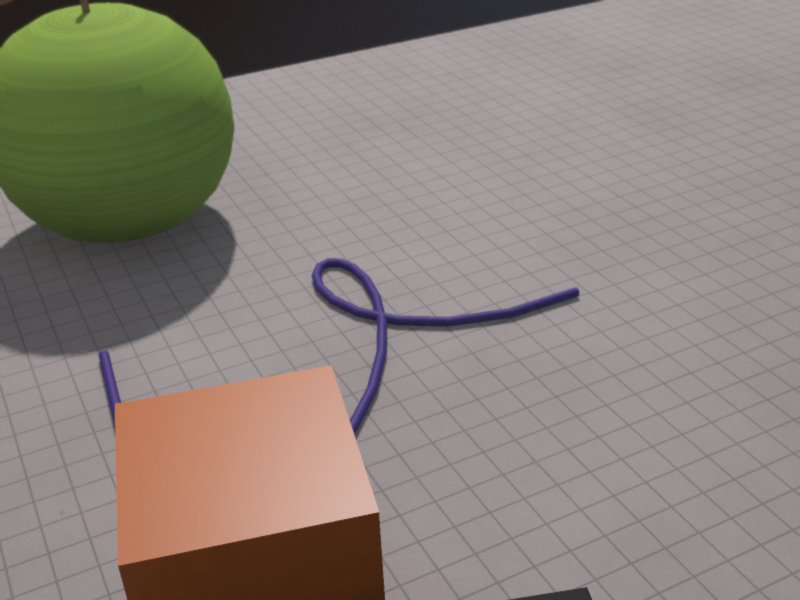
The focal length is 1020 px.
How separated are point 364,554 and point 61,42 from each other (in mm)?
204

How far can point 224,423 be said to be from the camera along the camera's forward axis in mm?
201

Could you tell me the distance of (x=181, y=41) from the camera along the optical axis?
329mm

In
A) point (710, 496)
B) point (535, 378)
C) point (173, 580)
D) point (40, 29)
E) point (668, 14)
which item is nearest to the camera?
point (173, 580)

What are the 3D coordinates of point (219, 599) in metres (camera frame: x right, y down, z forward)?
(-0.032, 0.053, 0.180)

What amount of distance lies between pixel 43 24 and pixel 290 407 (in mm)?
185

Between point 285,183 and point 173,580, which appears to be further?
point 285,183

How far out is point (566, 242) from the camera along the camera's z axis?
344mm

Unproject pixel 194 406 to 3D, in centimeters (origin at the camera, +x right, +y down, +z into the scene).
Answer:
(-4.1, 2.1, 20.6)

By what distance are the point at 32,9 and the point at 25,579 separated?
3.307 meters

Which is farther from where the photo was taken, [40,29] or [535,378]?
[40,29]

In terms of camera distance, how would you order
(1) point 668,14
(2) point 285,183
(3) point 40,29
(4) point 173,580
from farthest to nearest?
(1) point 668,14, (2) point 285,183, (3) point 40,29, (4) point 173,580

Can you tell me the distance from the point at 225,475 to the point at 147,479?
0.014 m

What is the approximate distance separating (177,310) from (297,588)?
152 millimetres

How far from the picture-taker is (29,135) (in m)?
0.309

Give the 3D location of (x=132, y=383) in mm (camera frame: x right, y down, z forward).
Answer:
(-76, 24, 288)

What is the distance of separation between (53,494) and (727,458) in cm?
16.7

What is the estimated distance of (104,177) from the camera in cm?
31.3

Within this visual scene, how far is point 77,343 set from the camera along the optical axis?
30.5cm

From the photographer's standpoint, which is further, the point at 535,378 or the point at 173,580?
the point at 535,378

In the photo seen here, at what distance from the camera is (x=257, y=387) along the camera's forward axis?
210mm

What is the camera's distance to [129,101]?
1.016 feet

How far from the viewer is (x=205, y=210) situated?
0.375 m
